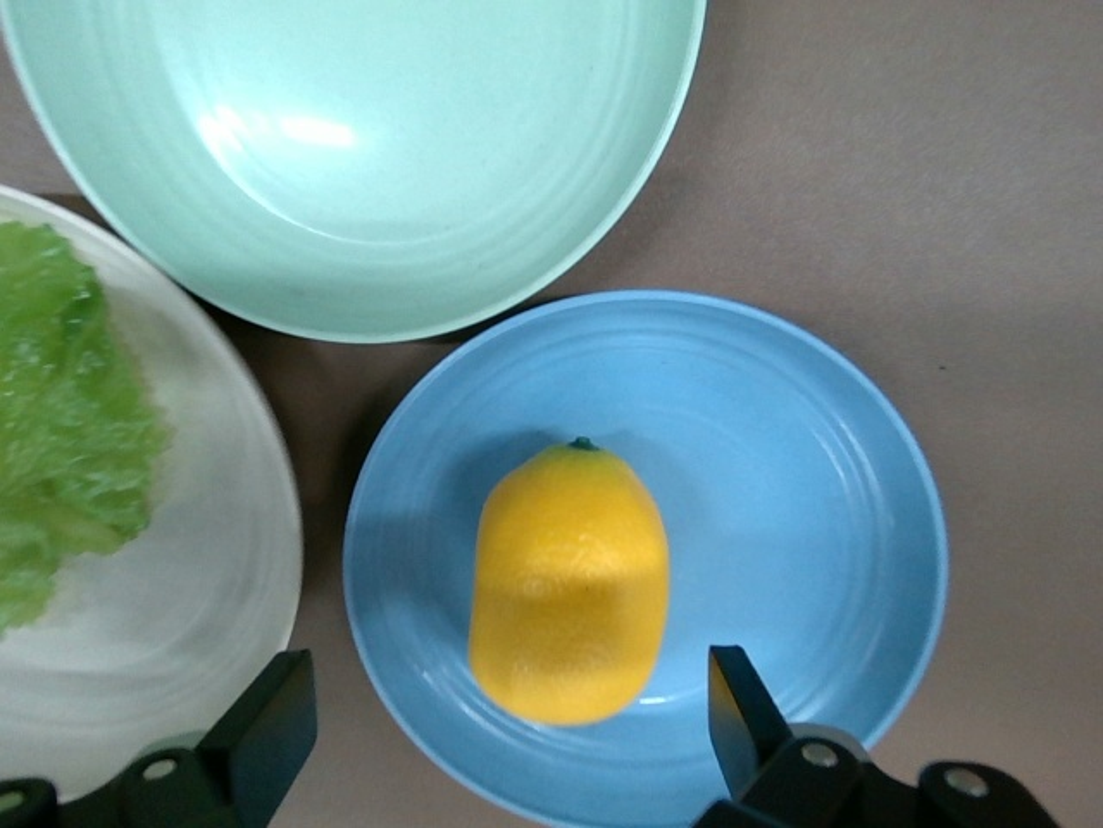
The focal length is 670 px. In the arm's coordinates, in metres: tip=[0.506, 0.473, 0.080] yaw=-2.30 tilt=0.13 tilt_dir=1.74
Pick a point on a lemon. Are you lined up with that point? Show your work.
Lemon: pixel (573, 559)
Spot straight below the gripper: (520, 623)
Gap right in the picture ≈ 0.014 m
Gap up in the picture ≈ 0.017 m
Picture right, in the arm's axes = (cos(yaw), sin(yaw)) = (cos(-2.30), sin(-2.30)) = (-0.666, -0.746)
Picture up, in the arm's axes = (-sin(yaw), cos(yaw)) = (0.746, -0.666)
Move = gap right * picture right + gap up * picture up = 0.014 * (-0.666, -0.746) + 0.017 * (0.746, -0.666) = (0.003, -0.022) m
New position = tip + move = (0.506, 0.473) + (0.003, -0.022) = (0.509, 0.451) m
Length of the move = sqrt(0.003^2 + (-0.022)^2) = 0.022 m
Lined up (within 0.02 m)? 0.022 >= 0.02, so no
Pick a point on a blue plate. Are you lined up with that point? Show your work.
Blue plate: pixel (786, 475)
Spot straight below the gripper: (520, 623)
Gap right in the picture ≈ 0.084 m
Gap up in the picture ≈ 0.025 m
Picture right, in the arm's axes = (cos(yaw), sin(yaw)) = (cos(-2.30), sin(-2.30)) = (-0.666, -0.746)
Picture up, in the arm's axes = (-sin(yaw), cos(yaw)) = (0.746, -0.666)
Move = gap right * picture right + gap up * picture up = 0.084 * (-0.666, -0.746) + 0.025 * (0.746, -0.666) = (-0.037, -0.079) m
New position = tip + move = (0.506, 0.473) + (-0.037, -0.079) = (0.469, 0.394) m
Length of the move = sqrt((-0.037)^2 + (-0.079)^2) = 0.087 m
Lined up (within 0.02 m)? 0.087 >= 0.02, so no
